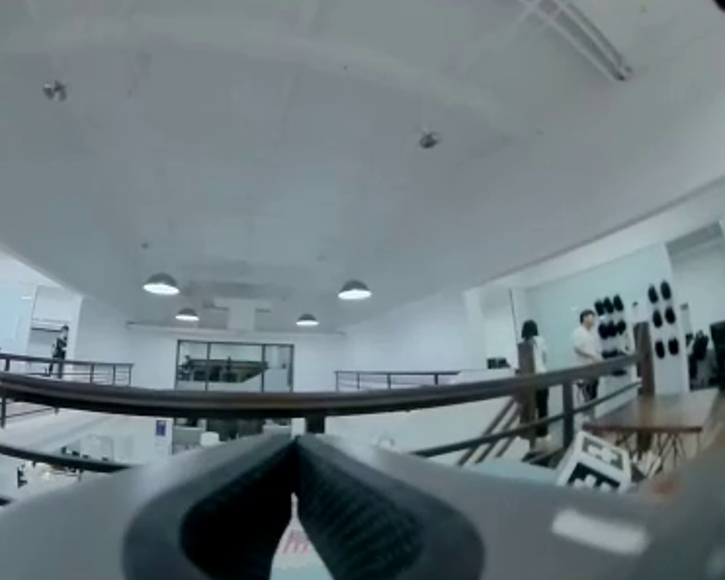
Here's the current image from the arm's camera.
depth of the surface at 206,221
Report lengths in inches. The camera is separated from the surface at 206,221 by 178 in.
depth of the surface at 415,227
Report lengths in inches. The camera is separated from the surface at 415,227 by 213 in.
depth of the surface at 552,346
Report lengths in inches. The camera is separated from the surface at 552,346 by 201 in.
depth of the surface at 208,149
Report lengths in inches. The camera is separated from the surface at 208,149 by 121 in.
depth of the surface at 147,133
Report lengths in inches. The camera is separated from the surface at 147,133 by 101 in.
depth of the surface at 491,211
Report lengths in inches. The camera is separated from the surface at 491,211 by 160 in.
